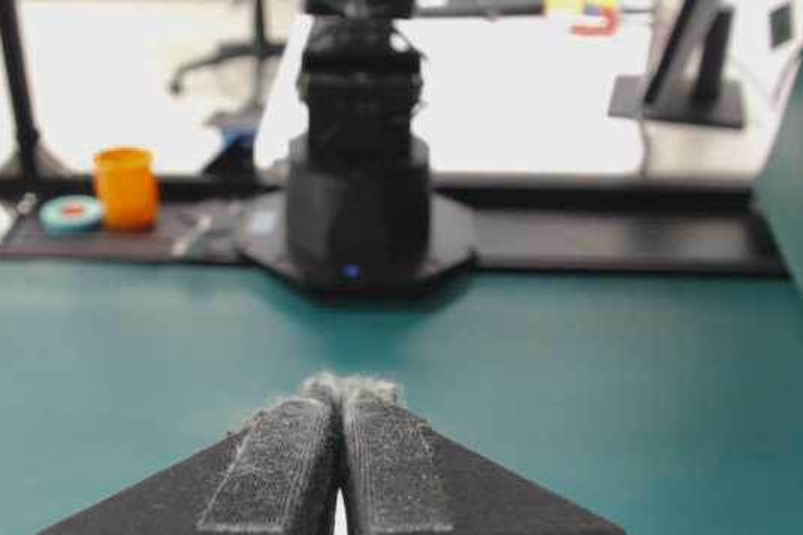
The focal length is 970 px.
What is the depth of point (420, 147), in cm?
77.9
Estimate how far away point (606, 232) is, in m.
0.881
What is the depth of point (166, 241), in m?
0.874
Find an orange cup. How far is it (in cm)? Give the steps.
Position in the image: (126, 186)
Edge pixels: (96, 189), (157, 187)
Size in the image = sqrt((157 - 96)**2 + (189 - 187)**2) = 61 px
True size ~ 5.5 cm
Depth = focal length * true size / size in the image = 970 * 5.5 / 61 = 87.5 cm
